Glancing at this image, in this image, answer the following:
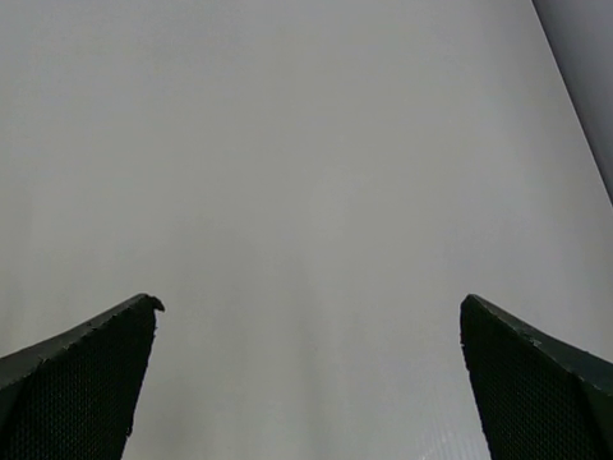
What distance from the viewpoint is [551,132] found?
503 mm

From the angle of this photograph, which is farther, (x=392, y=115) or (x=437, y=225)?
(x=392, y=115)

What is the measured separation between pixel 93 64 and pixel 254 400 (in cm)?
43.1

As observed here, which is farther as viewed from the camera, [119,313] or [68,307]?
[68,307]

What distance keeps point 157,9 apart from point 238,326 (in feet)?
1.38

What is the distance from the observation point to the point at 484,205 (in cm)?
47.4

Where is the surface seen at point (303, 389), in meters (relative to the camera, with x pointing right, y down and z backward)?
(-0.003, 0.132, -0.415)

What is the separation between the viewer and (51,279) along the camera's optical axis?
47.4cm

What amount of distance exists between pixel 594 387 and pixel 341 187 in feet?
1.37

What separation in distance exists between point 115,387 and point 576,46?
59.6cm

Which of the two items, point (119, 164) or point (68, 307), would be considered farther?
point (119, 164)

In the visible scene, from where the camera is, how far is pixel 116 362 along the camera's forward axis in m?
0.12

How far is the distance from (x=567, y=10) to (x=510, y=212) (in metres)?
0.27

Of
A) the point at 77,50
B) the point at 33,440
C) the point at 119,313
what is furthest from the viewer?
the point at 77,50

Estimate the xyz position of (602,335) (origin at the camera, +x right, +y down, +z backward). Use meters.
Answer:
(0.251, 0.090, -0.416)

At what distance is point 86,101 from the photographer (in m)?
0.56

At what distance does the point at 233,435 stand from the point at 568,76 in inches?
20.61

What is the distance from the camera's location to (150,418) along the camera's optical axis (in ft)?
1.36

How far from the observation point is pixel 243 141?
0.53m

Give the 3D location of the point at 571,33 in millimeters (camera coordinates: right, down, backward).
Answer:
(298, -220, -552)

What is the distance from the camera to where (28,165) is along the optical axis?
0.53 meters

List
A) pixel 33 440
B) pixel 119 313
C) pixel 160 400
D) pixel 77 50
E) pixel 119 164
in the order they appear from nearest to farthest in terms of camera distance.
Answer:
pixel 33 440
pixel 119 313
pixel 160 400
pixel 119 164
pixel 77 50

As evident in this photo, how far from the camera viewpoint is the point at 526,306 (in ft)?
1.41
